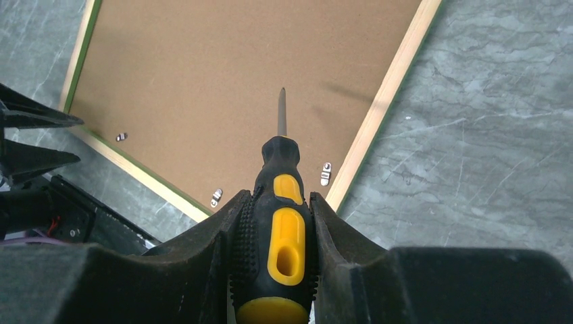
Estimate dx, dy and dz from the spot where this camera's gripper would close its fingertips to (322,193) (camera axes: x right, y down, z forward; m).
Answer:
(0.037, 0.014, 0.145)

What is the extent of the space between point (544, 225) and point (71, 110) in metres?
0.589

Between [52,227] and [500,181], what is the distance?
58.8 centimetres

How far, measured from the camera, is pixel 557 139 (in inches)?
9.10

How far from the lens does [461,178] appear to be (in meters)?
0.256

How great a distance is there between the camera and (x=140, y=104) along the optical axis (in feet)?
1.257

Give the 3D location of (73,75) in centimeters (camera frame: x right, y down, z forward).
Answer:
(-32.2, -12.5, 42.9)

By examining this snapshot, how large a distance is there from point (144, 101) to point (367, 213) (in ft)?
1.020

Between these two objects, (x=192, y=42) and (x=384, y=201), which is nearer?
(x=384, y=201)

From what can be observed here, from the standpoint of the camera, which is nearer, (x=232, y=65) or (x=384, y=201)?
(x=384, y=201)

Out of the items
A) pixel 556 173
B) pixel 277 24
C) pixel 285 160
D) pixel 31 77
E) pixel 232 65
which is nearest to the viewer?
pixel 285 160

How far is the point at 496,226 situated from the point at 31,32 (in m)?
0.711

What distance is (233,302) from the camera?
0.306 ft

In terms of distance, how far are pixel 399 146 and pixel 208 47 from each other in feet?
0.787

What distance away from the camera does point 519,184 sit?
0.241 m

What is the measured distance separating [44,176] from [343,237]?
1.875ft

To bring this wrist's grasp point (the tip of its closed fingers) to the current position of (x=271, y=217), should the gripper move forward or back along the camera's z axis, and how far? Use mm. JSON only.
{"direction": "back", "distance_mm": 48}

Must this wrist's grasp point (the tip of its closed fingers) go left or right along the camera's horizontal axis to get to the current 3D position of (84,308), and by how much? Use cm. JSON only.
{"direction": "left", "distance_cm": 2.0}

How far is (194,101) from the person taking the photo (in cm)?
34.9

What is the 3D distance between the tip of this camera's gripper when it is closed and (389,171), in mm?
163

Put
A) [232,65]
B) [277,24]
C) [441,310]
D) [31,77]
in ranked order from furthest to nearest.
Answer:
[31,77] → [232,65] → [277,24] → [441,310]

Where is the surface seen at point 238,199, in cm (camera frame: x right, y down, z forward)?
(-2.3, 1.7, 12.7)

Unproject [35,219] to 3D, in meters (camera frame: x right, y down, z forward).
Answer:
(-0.375, 0.086, 0.424)

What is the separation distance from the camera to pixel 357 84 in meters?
0.279

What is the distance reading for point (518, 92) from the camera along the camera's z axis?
0.240 meters

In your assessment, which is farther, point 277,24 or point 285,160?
point 277,24

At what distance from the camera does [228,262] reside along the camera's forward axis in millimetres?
98
